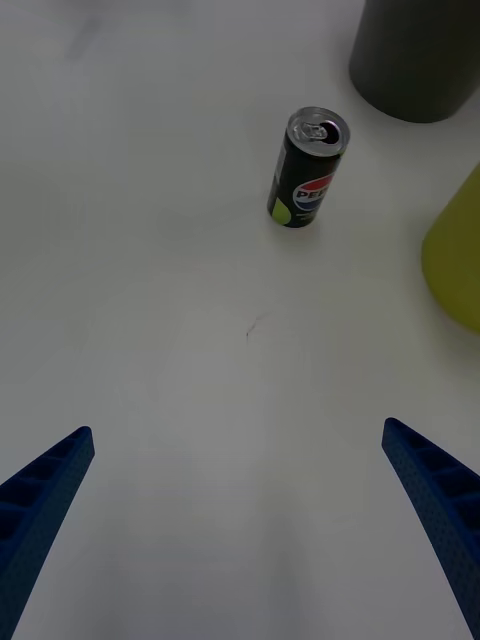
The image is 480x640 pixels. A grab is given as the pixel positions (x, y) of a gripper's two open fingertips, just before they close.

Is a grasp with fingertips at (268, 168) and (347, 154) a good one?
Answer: Yes

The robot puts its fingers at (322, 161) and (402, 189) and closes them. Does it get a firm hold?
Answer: No

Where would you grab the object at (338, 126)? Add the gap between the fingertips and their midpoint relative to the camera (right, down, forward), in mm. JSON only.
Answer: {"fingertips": [[268, 142], [347, 174]], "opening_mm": 73, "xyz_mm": [63, -142, 339]}

